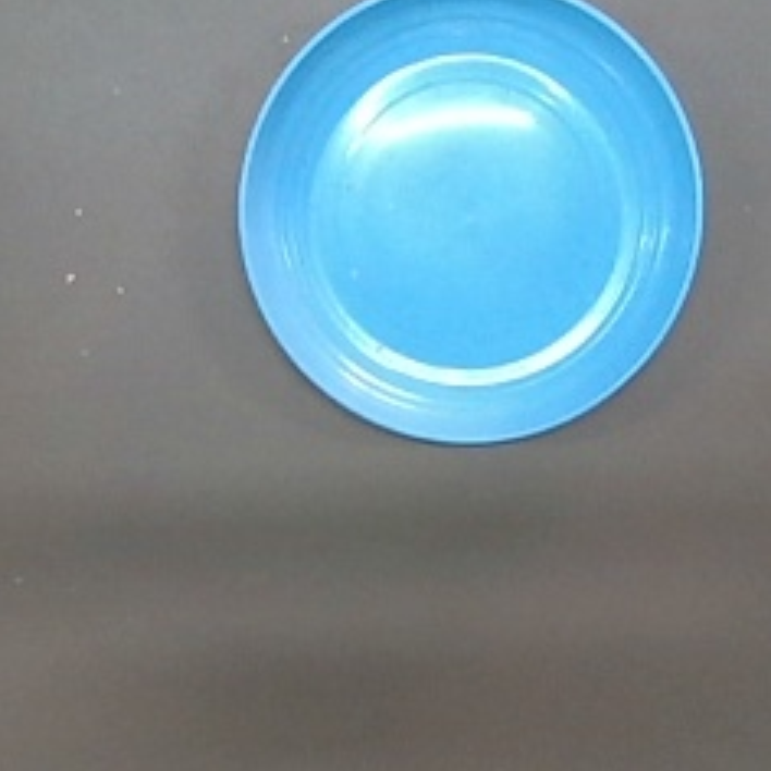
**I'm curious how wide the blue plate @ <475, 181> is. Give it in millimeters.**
200 millimeters

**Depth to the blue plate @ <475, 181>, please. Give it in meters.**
0.559 meters

